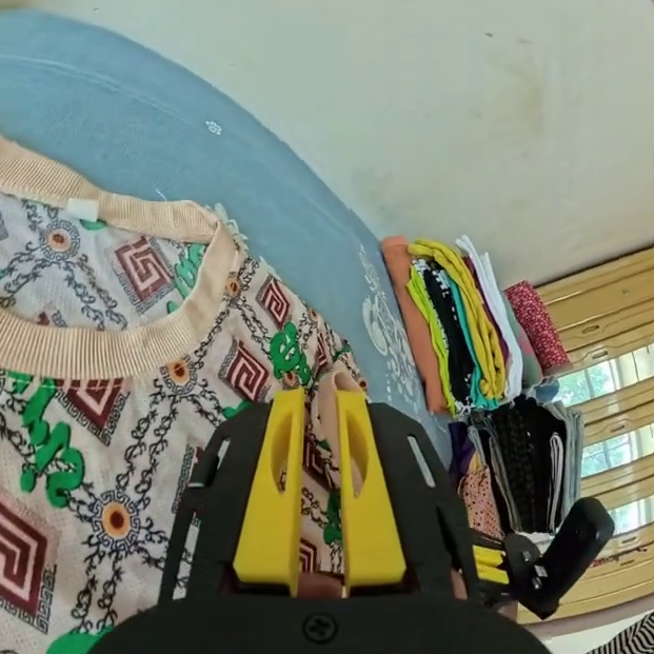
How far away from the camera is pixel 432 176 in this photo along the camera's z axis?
616mm

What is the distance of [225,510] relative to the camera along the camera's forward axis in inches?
2.51

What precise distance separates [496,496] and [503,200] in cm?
87.4

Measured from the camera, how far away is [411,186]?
2.085ft

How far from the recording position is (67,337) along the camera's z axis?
0.105m

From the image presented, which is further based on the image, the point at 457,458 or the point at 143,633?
the point at 457,458

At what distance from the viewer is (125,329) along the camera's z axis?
13.4cm

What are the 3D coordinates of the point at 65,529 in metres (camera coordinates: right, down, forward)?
(-0.104, 0.070, 0.068)

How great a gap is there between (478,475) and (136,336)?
75.7 centimetres

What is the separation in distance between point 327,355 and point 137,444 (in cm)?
20.9

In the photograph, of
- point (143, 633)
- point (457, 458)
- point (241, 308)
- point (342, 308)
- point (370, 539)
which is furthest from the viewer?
point (457, 458)

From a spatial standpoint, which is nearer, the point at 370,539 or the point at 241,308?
the point at 370,539

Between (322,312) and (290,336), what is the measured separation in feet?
0.264

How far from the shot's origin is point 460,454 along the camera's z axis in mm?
626

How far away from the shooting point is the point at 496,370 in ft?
1.708

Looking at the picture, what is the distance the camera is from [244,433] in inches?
3.58

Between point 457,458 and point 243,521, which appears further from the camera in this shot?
point 457,458

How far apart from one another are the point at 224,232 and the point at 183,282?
2.10 inches

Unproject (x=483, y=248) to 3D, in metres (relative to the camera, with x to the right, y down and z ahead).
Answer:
(0.513, -0.285, 0.914)

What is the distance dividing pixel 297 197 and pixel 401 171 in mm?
311

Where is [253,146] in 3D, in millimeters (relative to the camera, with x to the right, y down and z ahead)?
(-89, -233, 344)

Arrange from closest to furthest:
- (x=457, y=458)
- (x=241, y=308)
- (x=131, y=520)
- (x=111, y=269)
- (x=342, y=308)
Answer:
(x=131, y=520)
(x=111, y=269)
(x=241, y=308)
(x=342, y=308)
(x=457, y=458)

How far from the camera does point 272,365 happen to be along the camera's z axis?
223 mm
